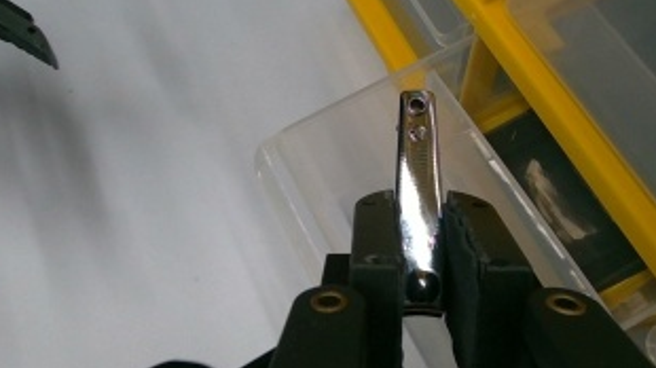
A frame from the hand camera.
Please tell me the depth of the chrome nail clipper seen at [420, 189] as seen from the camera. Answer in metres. Around 0.092 m.
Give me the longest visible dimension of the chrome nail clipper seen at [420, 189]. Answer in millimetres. 48 mm or so.
